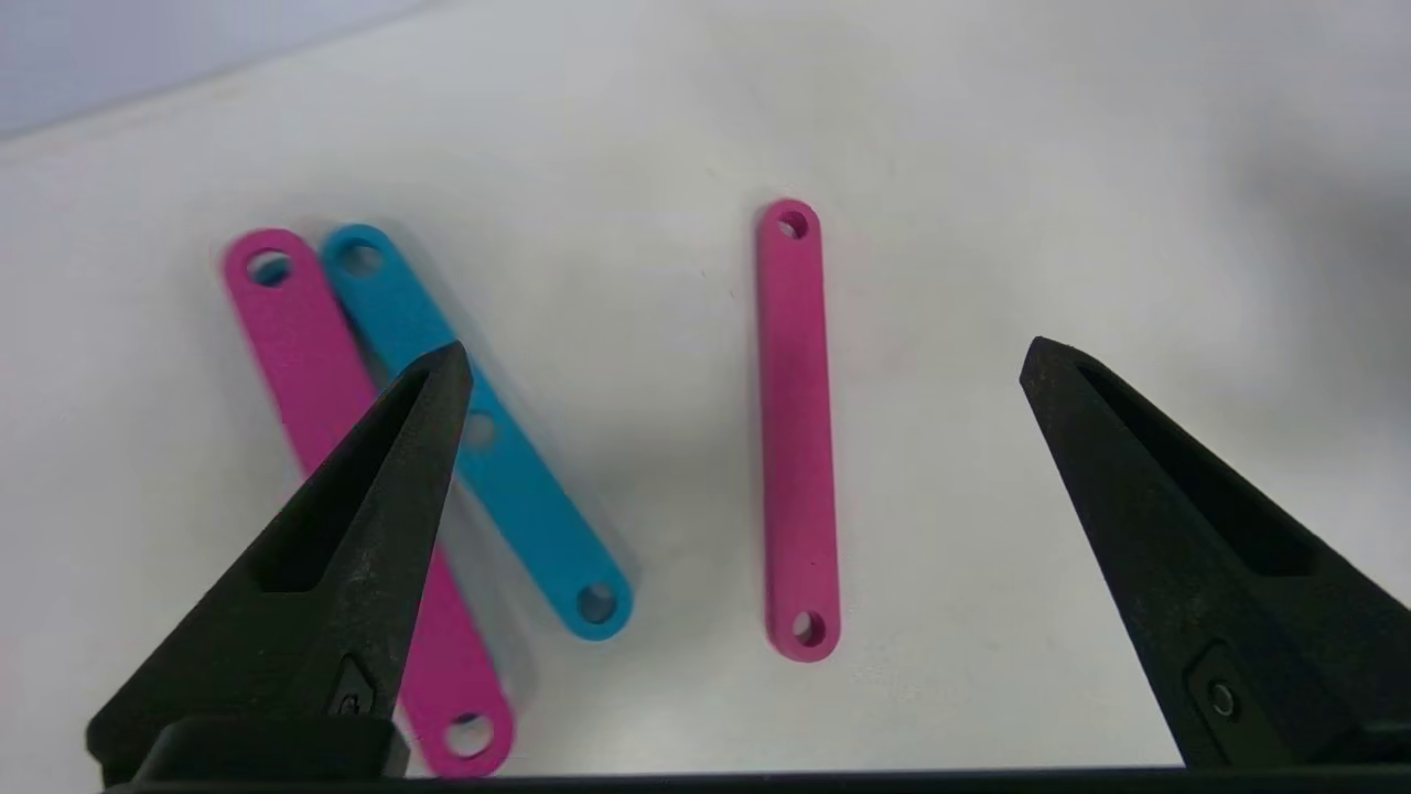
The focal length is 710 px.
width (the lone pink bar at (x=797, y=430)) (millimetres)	20
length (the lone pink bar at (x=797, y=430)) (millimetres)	129
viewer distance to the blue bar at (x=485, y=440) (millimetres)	174
